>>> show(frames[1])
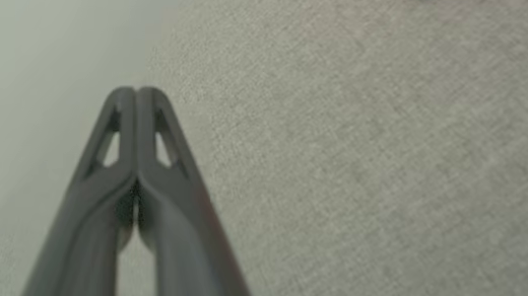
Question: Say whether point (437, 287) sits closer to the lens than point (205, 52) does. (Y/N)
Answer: Y

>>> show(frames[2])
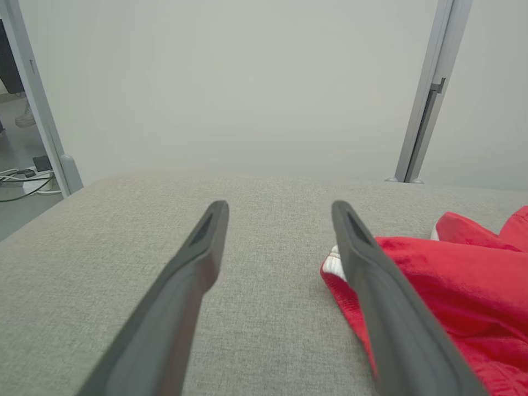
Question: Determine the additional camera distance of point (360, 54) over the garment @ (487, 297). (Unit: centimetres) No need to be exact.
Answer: 42 centimetres more distance.

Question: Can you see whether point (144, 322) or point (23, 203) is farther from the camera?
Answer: Farther: point (23, 203)

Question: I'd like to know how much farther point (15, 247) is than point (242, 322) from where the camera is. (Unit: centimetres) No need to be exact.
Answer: Approximately 10 centimetres.

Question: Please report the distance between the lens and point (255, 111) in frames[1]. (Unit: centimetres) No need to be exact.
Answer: It's 26 centimetres away.

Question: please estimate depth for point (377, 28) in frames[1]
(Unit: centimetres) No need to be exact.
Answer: About 23 centimetres from the camera.

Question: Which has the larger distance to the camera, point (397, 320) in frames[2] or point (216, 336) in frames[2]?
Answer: Point (216, 336) in frames[2], it's more distant.

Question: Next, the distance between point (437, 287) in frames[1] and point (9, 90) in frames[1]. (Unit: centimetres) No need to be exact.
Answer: It comes to 76 centimetres.

